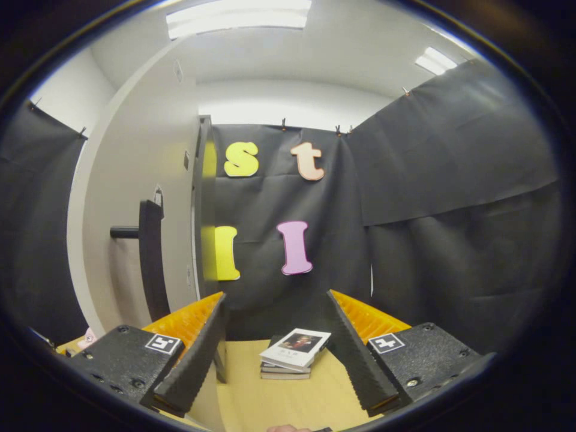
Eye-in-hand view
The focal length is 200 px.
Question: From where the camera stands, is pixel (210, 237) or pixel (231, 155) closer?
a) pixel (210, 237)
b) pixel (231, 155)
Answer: a) pixel (210, 237)

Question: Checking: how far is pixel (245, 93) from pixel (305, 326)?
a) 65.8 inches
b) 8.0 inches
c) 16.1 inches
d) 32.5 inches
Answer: a) 65.8 inches

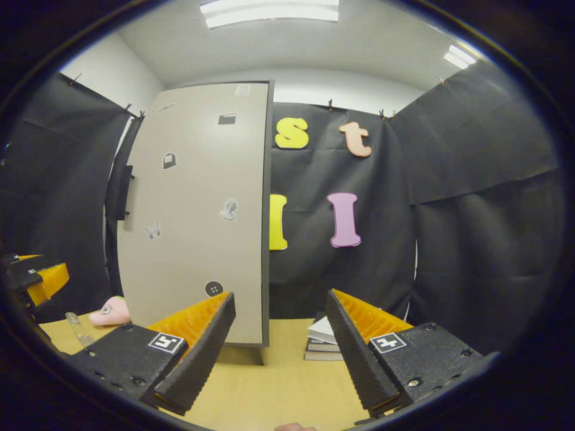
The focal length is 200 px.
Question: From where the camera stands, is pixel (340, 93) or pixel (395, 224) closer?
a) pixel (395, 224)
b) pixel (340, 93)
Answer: a) pixel (395, 224)

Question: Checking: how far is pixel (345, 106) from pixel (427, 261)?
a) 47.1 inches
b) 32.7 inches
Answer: a) 47.1 inches

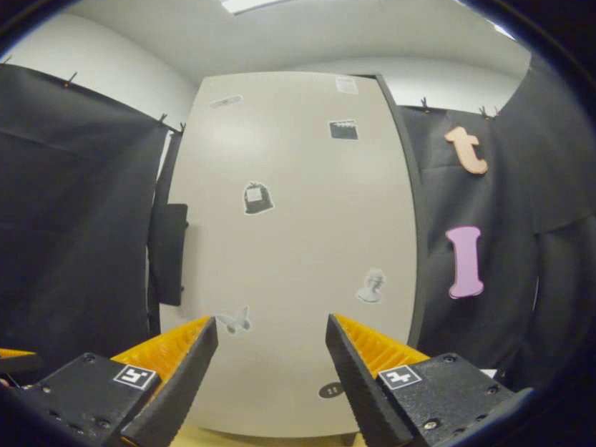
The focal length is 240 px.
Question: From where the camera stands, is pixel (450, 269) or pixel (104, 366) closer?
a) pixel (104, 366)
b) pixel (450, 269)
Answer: a) pixel (104, 366)

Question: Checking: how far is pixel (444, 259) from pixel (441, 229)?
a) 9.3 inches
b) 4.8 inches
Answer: b) 4.8 inches

